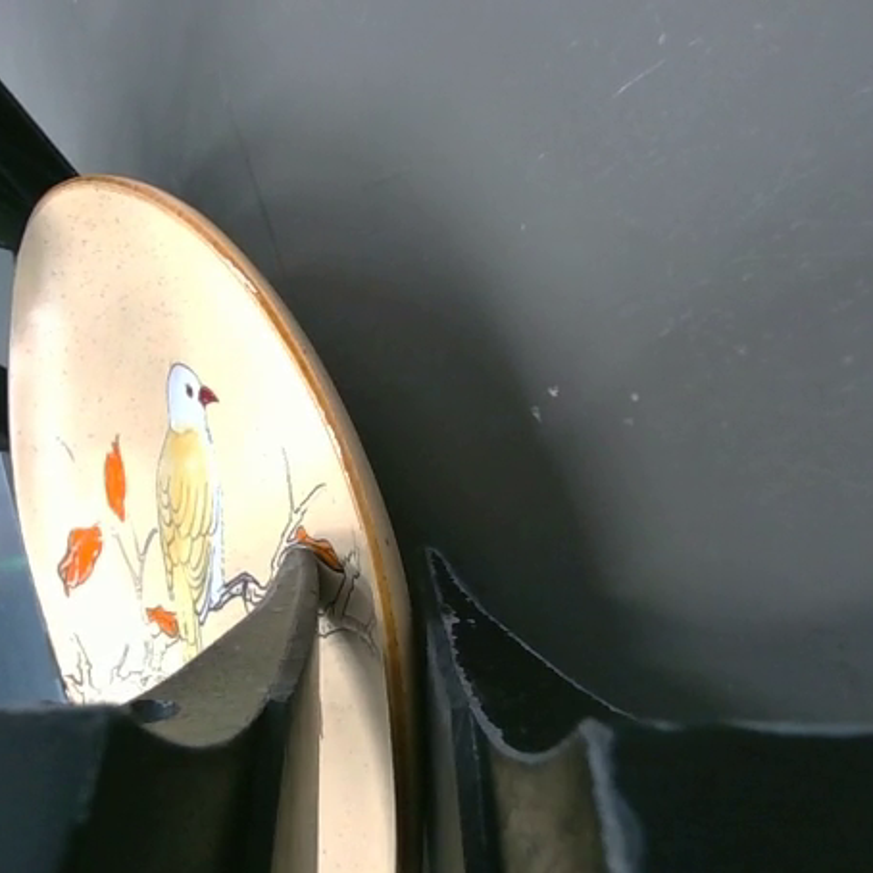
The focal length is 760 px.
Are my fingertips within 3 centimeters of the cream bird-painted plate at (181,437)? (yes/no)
No

